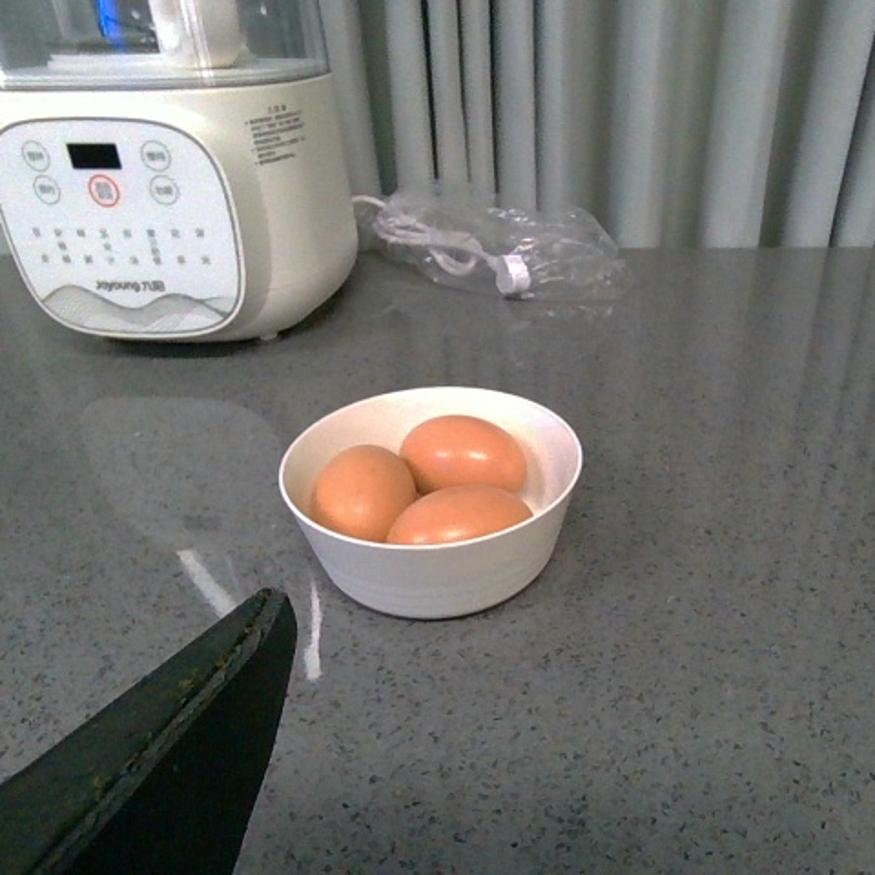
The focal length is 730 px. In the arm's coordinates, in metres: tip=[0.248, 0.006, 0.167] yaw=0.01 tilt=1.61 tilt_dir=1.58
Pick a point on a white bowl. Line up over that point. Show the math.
White bowl: pixel (432, 582)
Going straight down, the gripper lands: below the image
Error right in the image: about -0.040 m
Error up in the image: about 0.120 m
Image right, in the arm's axes = (cos(yaw), sin(yaw)) = (cos(0.01), sin(0.01)) = (1.000, 0.010)
Image up, in the arm's axes = (-sin(yaw), cos(yaw)) = (-0.010, 1.000)
Move = error right * image right + error up * image up = -0.040 * (1.000, 0.010) + 0.120 * (-0.010, 1.000) = (-0.041, 0.120) m
Target = tip + move = (0.248, 0.006) + (-0.041, 0.120) = (0.207, 0.126) m
Length of the move = sqrt((-0.041)^2 + 0.120^2) = 0.127 m
Lined up to begin with (within 0.02 m)? 0.127 >= 0.02, so no
